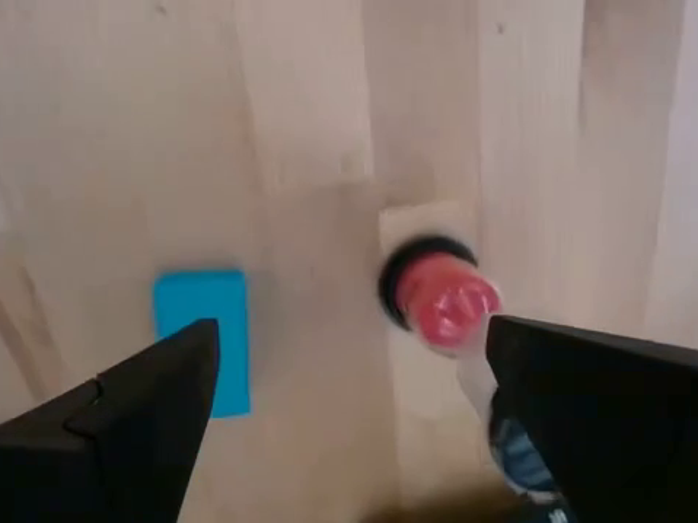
Compute the depth of the red-capped sand timer at (440,302) in camera coordinates.
a) 18.0 cm
b) 10.4 cm
Answer: a
Compute the depth of the surface at (60,241) in camera coordinates.
a) 8.8 cm
b) 17.3 cm
Answer: b
Compute the depth of the flat teal block at (232,341) in camera coordinates.
a) 18.6 cm
b) 9.6 cm
c) 4.9 cm
d) 36.2 cm
Answer: a
Compute the depth of the surface at (287,395) in camera coordinates.
a) 4.1 cm
b) 22.0 cm
c) 7.2 cm
d) 12.5 cm
Answer: b
Compute the depth of the surface at (429,472) in camera coordinates.
a) 11.0 cm
b) 25.7 cm
c) 16.8 cm
Answer: b
Compute the depth of the surface at (417,415) in camera coordinates.
a) 24.2 cm
b) 51.5 cm
Answer: a
Compute the norm of the vector from the red-capped sand timer at (440,302) to the flat teal block at (232,341).
a) 8.2 cm
b) 3.4 cm
c) 5.3 cm
Answer: a
